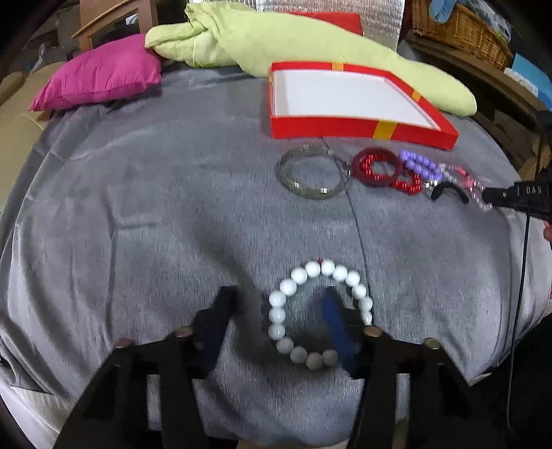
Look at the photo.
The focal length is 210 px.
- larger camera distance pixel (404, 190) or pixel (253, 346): pixel (404, 190)
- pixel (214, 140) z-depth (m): 0.203
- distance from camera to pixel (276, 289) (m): 0.117
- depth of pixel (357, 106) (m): 0.250
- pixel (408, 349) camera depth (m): 0.064
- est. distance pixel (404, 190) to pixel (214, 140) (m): 0.193
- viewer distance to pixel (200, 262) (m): 0.127
